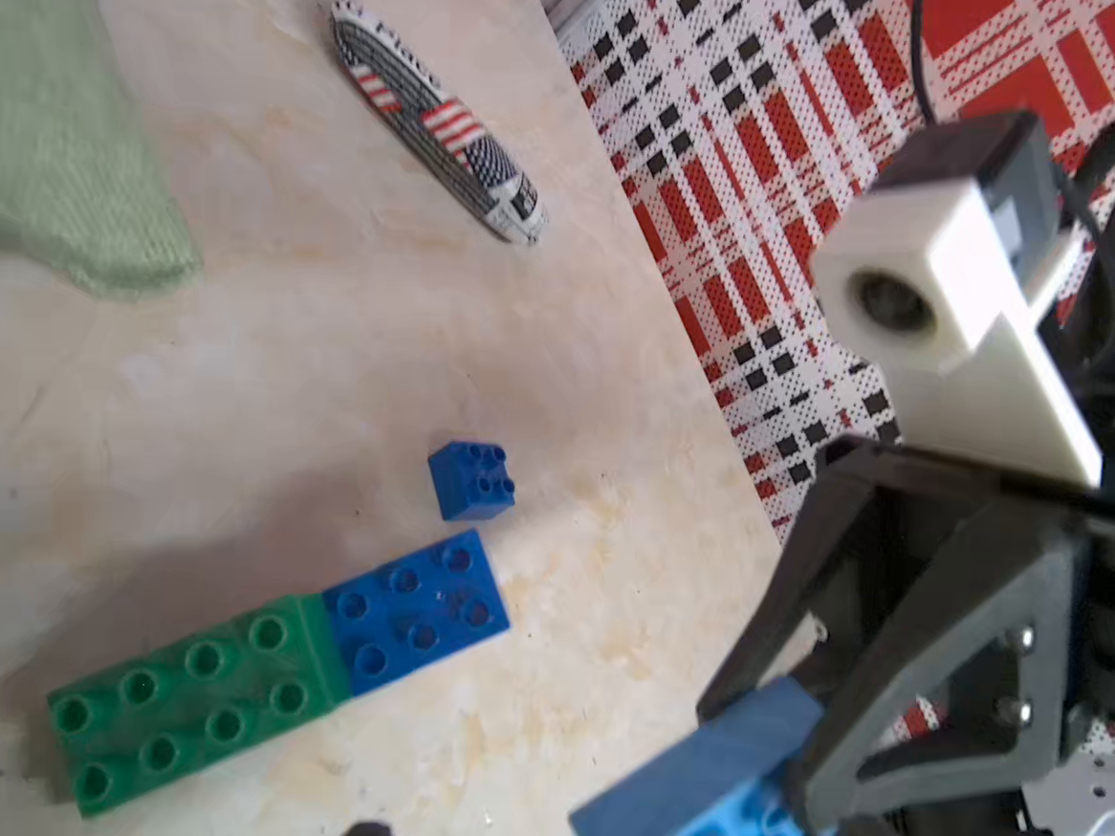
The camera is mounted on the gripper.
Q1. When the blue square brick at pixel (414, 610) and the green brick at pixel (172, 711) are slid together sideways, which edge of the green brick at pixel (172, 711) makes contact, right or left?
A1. Right.

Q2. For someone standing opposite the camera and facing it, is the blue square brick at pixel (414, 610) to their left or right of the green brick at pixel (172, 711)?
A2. Left.

